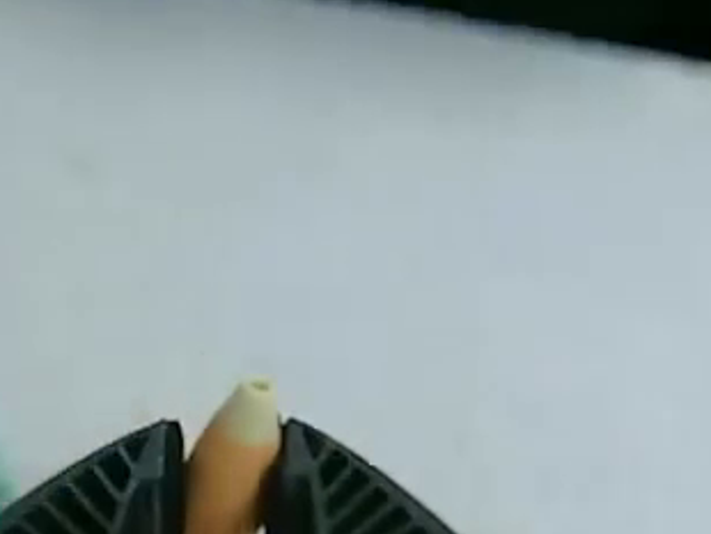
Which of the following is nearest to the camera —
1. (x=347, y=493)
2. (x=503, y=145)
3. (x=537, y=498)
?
(x=347, y=493)

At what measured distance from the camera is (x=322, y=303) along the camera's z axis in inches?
14.85

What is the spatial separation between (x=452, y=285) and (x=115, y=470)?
270 mm

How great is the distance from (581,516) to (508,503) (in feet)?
0.077

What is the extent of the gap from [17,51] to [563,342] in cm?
25.8

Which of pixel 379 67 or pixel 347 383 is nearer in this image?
pixel 347 383

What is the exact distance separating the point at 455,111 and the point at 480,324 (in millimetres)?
105

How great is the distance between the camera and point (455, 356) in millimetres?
369

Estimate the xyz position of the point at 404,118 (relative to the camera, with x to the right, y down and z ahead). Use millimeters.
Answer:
(20, -62, 434)

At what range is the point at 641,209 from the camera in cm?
41.6

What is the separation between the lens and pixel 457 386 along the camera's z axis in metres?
0.362

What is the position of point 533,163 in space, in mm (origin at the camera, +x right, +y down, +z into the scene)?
(71, -42, 425)

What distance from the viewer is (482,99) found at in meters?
0.444

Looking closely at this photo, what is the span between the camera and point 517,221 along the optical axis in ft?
1.337

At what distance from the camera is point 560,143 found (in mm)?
433

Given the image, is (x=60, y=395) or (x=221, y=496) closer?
(x=221, y=496)

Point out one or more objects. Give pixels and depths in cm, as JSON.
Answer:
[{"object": "yellow pen", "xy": [221, 500], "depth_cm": 13.6}]

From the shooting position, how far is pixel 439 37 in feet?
1.519
